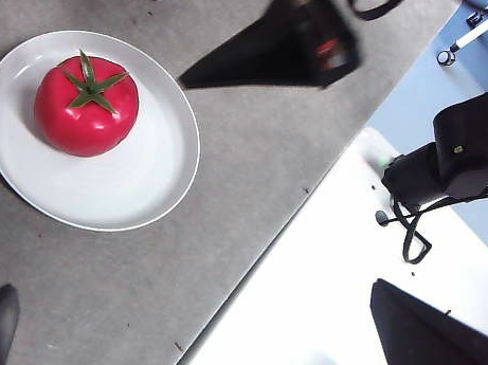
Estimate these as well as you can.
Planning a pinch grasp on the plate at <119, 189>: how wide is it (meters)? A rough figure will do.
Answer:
0.19 meters or so.
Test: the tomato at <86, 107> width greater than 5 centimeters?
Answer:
Yes.
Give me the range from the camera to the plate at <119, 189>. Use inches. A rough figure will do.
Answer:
Its depth is about 16 inches.
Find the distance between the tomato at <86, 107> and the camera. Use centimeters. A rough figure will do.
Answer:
It's roughly 37 centimeters from the lens.
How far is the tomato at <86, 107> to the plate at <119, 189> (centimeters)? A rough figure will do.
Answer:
Just about 8 centimeters.
